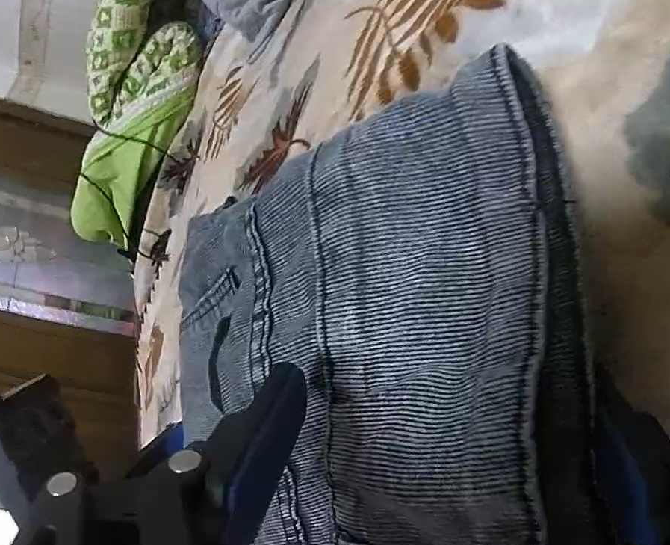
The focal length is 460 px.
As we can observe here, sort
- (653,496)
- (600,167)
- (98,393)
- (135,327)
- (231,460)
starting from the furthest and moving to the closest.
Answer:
1. (135,327)
2. (98,393)
3. (600,167)
4. (231,460)
5. (653,496)

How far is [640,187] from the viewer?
0.096 m

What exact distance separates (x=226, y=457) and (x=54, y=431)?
0.773ft

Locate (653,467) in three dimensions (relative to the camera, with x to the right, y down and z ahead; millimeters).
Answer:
(55, 37, 62)

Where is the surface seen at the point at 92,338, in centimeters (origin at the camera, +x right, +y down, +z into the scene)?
(-65.9, 17.8, 110.0)

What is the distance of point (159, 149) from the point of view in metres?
0.696

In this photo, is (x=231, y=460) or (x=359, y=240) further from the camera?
(x=359, y=240)

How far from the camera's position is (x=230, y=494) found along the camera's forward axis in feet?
0.259

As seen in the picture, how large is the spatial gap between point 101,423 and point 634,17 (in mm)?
1261

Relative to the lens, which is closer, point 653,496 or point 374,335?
point 653,496

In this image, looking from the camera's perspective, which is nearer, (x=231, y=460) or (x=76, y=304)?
(x=231, y=460)

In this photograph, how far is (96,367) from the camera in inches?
42.55

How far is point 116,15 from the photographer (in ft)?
1.961

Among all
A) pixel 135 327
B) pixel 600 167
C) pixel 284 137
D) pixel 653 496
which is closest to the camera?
pixel 653 496

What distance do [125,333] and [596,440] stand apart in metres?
1.258

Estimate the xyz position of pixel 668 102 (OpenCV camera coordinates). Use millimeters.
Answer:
(83, -44, 88)

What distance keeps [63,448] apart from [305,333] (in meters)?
0.219

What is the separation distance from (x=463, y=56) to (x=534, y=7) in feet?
0.109

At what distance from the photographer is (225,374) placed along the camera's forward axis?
0.619 ft

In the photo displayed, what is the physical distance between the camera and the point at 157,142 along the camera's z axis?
0.686m

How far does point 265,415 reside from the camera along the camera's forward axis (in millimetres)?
103

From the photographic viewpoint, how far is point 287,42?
417mm

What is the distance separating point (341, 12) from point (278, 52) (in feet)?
0.456
